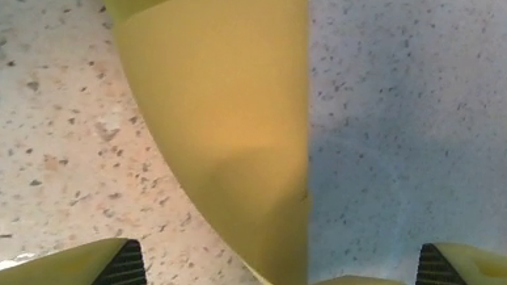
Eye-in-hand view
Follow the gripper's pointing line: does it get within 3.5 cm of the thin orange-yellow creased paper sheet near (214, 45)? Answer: yes
